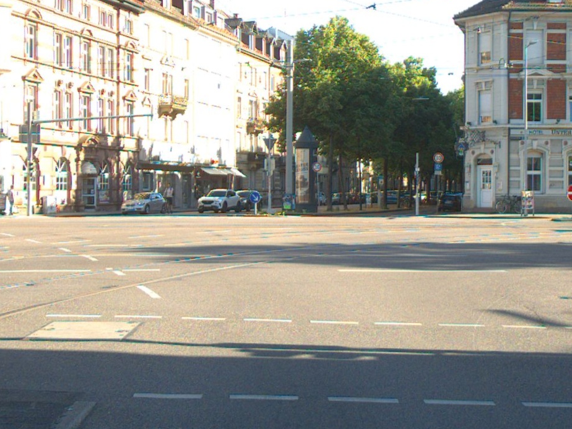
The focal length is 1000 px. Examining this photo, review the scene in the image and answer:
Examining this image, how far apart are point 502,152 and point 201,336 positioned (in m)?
50.2

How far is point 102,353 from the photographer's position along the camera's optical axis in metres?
8.48

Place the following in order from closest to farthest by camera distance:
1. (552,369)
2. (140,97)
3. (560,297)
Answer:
(552,369), (560,297), (140,97)

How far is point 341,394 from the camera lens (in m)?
7.25

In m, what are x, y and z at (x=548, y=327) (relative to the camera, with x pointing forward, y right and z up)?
(10.71, 2.81, -1.15)

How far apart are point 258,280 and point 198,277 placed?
38.1 inches

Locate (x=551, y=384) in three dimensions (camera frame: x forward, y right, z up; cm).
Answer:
(783, 207, -127)

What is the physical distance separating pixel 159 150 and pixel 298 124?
1509 centimetres

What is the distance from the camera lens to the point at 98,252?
2035 centimetres

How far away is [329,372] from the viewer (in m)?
7.97

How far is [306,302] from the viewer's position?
1236 cm

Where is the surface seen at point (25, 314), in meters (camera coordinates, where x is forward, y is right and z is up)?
(10.94, -2.84, -1.03)

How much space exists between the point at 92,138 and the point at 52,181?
574 centimetres

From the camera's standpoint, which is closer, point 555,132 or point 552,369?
point 552,369

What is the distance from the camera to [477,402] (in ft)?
23.2

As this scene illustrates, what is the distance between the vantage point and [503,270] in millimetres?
17280

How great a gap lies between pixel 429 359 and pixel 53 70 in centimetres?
5874

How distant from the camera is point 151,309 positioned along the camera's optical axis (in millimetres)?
11368

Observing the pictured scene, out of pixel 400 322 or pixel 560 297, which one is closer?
pixel 400 322

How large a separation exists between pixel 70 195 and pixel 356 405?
2434 inches

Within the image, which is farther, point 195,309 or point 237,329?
point 195,309

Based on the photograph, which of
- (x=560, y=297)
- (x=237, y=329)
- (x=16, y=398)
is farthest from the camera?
(x=560, y=297)

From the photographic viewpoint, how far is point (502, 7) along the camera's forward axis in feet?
186
